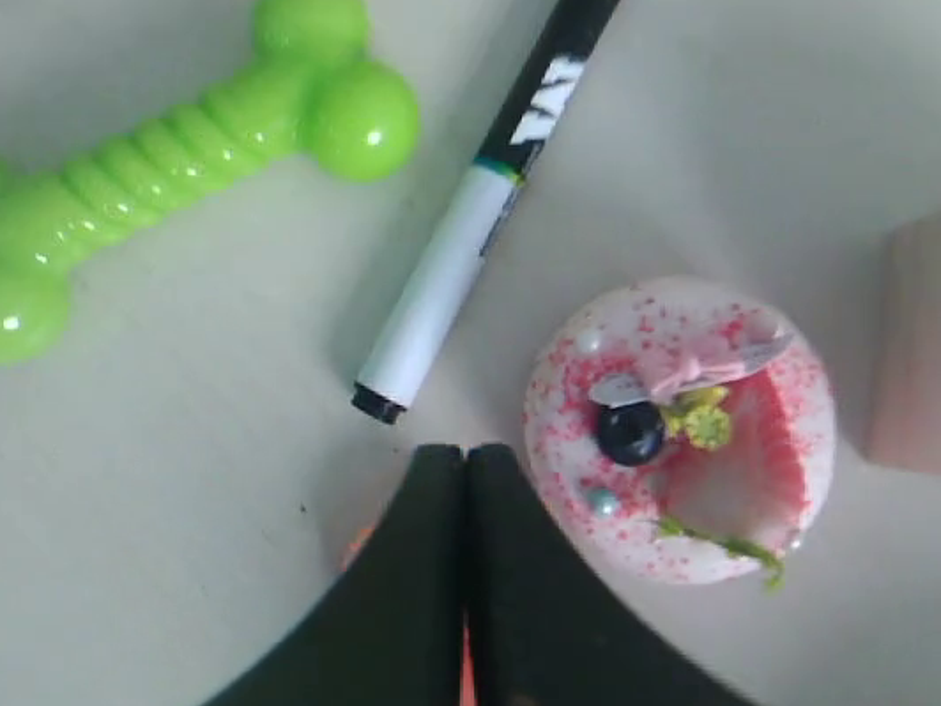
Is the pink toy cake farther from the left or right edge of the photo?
Left
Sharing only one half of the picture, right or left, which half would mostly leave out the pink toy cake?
Left
